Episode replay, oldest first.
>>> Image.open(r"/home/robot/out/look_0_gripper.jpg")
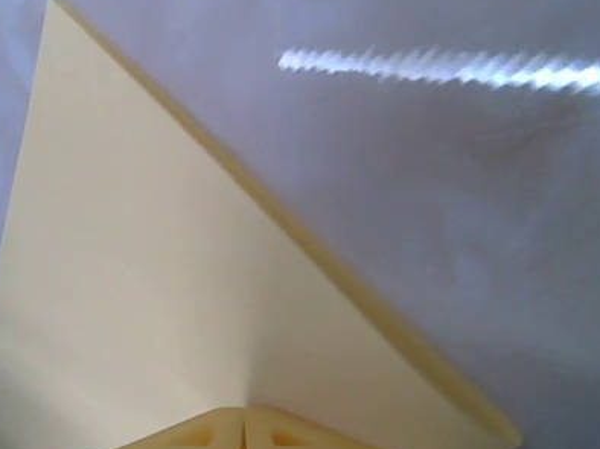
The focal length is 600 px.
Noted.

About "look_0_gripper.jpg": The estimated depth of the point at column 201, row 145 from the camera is 85 mm.
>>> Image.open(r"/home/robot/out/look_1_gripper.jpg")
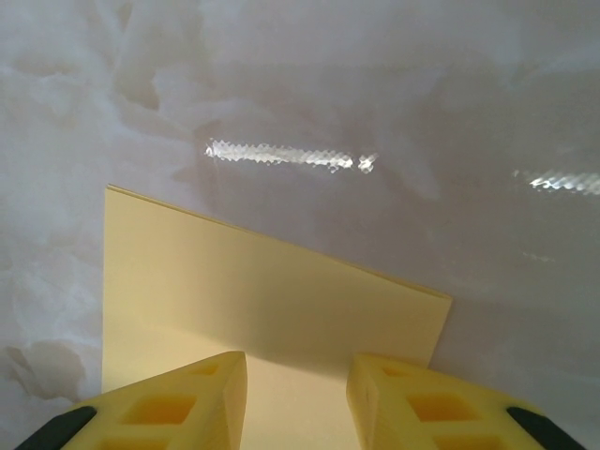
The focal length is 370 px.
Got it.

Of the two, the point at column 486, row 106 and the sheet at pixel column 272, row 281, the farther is the sheet at pixel column 272, row 281.
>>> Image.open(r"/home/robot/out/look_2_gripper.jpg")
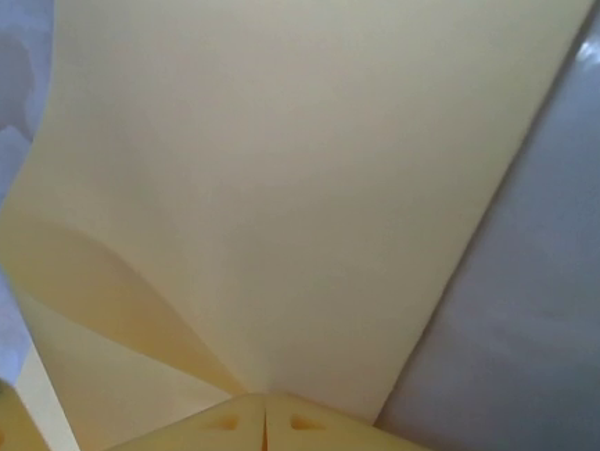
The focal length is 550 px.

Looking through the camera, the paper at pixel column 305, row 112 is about 75 mm away.
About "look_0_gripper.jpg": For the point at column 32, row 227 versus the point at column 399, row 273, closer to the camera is the point at column 399, row 273.
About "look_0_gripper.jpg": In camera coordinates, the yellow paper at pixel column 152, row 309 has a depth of 102 mm.
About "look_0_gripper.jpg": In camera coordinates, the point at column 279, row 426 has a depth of 83 mm.
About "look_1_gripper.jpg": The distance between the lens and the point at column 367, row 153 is 77 mm.
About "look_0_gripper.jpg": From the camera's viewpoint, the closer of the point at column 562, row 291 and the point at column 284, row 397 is the point at column 562, row 291.
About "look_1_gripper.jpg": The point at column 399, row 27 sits 69 mm from the camera.
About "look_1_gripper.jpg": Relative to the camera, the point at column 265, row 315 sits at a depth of 96 mm.
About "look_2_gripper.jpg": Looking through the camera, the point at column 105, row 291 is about 116 mm away.
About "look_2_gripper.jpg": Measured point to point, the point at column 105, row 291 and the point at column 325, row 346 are 56 mm apart.
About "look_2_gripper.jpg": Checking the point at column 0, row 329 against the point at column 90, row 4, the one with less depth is the point at column 90, row 4.
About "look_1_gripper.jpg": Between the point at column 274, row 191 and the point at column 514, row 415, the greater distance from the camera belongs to the point at column 274, row 191.
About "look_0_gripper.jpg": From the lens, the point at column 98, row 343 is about 116 mm away.
